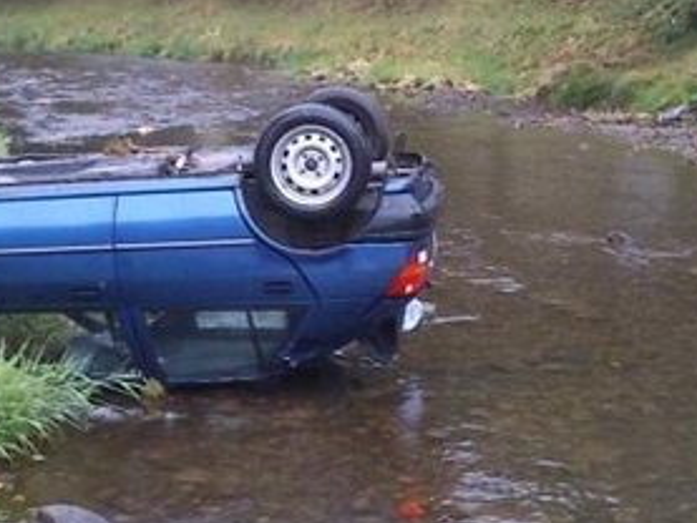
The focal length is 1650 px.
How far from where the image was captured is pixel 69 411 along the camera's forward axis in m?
8.35

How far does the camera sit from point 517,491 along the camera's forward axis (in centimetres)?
758

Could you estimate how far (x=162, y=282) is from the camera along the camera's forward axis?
325 inches

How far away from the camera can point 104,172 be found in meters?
8.60

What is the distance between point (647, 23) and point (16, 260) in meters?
23.1

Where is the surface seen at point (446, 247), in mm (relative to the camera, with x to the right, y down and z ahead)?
(809, -116, 13744)

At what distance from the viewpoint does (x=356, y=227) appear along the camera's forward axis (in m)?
8.22

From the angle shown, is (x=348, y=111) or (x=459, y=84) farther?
(x=459, y=84)

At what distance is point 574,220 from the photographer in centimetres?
1528

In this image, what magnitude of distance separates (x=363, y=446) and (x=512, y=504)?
101 cm

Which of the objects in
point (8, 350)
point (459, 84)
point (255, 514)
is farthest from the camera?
point (459, 84)

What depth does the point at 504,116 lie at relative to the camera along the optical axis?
83.5 feet

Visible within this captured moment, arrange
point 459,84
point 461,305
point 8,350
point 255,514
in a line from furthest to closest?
1. point 459,84
2. point 461,305
3. point 8,350
4. point 255,514

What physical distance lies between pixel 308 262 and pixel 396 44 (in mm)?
27245

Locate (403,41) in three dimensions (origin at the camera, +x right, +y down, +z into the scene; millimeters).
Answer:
(1174, -4680, 35114)

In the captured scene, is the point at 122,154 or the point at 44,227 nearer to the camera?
the point at 44,227

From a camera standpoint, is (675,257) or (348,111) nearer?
(348,111)

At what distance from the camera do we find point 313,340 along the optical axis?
860cm

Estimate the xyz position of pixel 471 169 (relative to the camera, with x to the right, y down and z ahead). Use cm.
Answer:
(142, -106, 1912)

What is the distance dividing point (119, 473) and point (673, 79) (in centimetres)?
1919

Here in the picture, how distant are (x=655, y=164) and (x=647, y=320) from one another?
8742 millimetres

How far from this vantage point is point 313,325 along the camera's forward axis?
8.48 meters

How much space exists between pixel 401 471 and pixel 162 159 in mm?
2268
